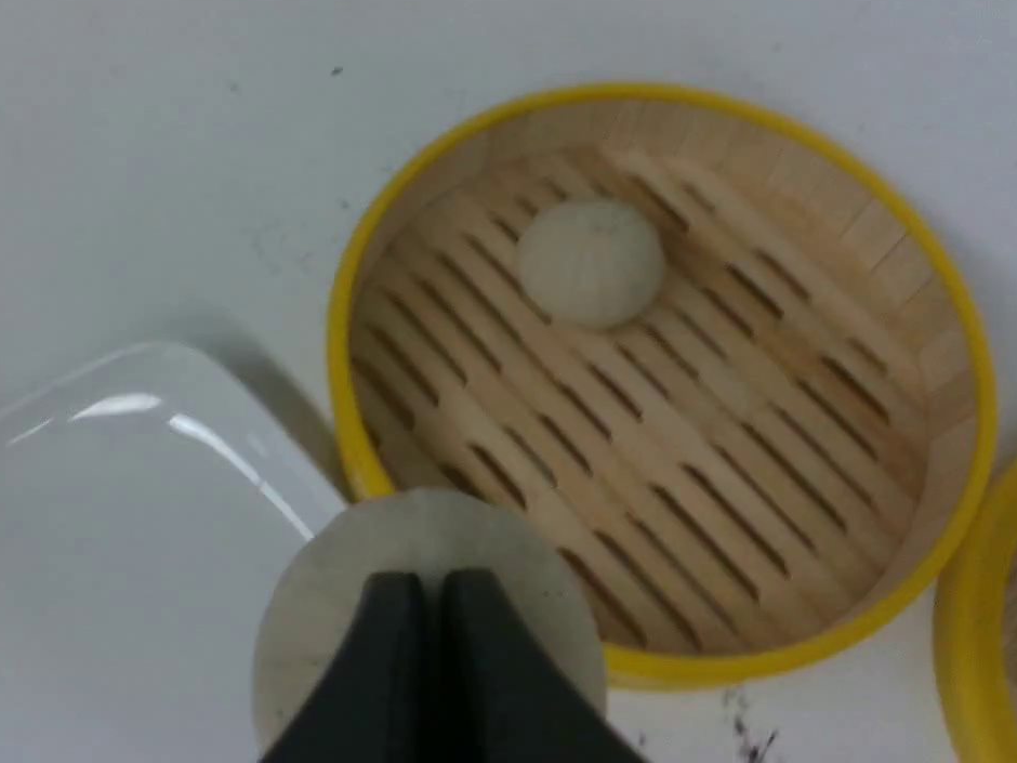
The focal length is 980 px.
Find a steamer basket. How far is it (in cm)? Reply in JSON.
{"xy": [737, 445], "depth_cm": 35.5}
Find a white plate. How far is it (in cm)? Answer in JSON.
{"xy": [5, 618], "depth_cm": 36.1}
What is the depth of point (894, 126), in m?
0.436
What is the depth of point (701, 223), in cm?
38.8
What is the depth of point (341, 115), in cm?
44.7
